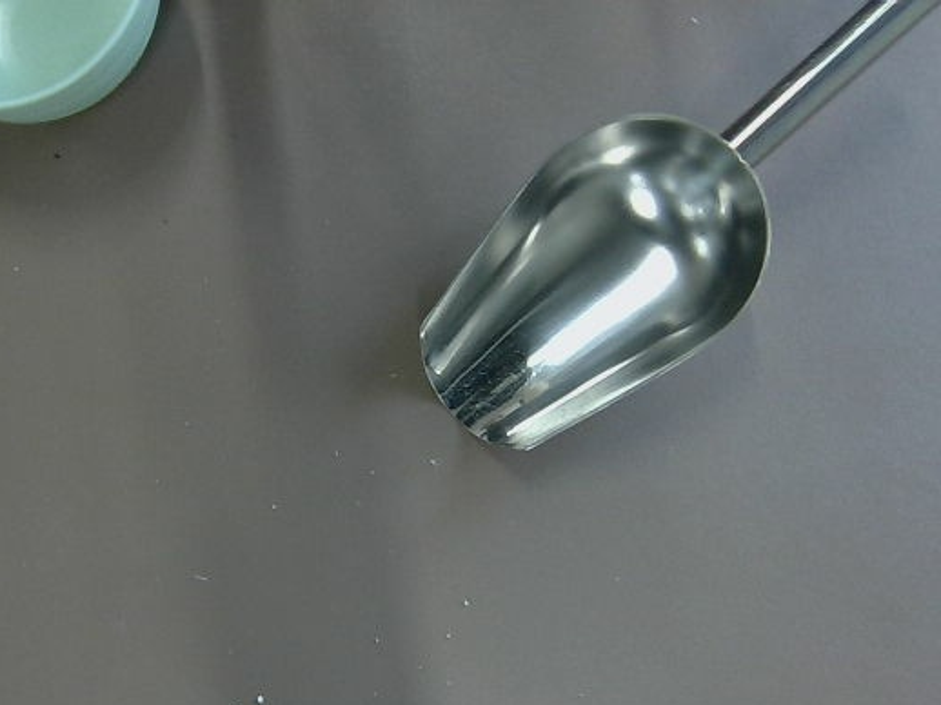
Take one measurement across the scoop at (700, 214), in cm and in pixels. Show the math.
Physical size ≈ 8.1 cm
Endpoints: (627, 120), (756, 286)
Size in the image = √((756 - 627)² + (286 - 120)²) = 210 px
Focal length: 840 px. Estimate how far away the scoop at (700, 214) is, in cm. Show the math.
Distance from the camera = focal length × physical size / size in the image = 840 × 8.1 / 210 = 32.4 cm
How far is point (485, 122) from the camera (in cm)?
37.6
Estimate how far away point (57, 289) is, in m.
0.401
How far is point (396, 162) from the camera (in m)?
0.381
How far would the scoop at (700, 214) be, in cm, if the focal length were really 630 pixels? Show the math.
Distance from the camera = focal length × physical size / size in the image = 630 × 8.1 / 210 = 24.3 cm
